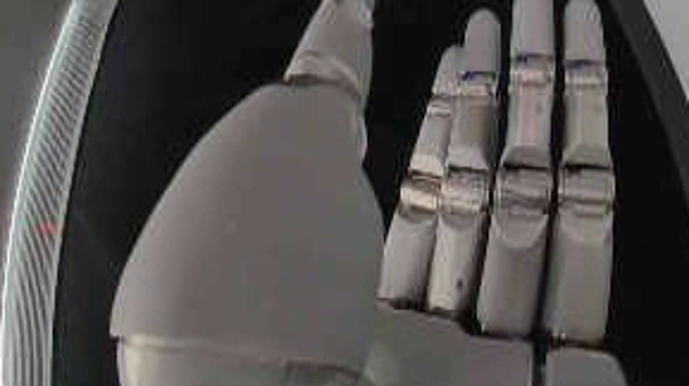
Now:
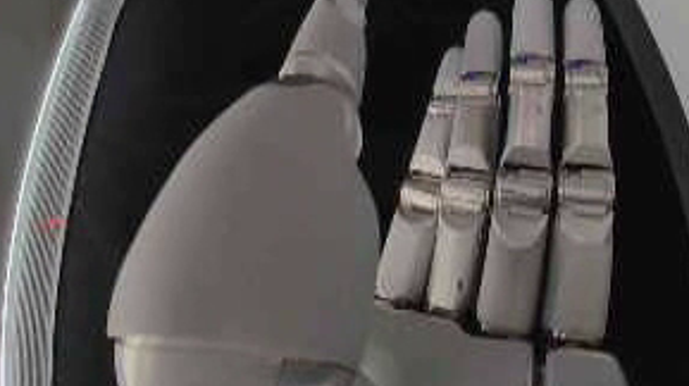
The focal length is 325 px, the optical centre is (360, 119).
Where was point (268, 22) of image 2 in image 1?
[261, 20]
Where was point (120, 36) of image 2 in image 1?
[114, 38]
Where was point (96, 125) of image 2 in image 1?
[91, 127]
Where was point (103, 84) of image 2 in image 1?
[98, 86]
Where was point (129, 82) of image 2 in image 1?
[124, 83]
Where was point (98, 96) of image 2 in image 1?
[93, 98]
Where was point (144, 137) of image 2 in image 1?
[139, 139]
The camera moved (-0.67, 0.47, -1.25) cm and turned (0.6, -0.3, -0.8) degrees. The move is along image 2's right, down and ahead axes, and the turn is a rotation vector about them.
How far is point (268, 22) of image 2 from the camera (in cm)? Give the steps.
Same point in image 1: (261, 20)
Lens distortion: too large to triangulate
Depth by eye ≈ 88.1 cm
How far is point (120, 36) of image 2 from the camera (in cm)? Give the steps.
Same point in image 1: (114, 38)
Lens distortion: too large to triangulate
Depth by eye ≈ 122.9 cm
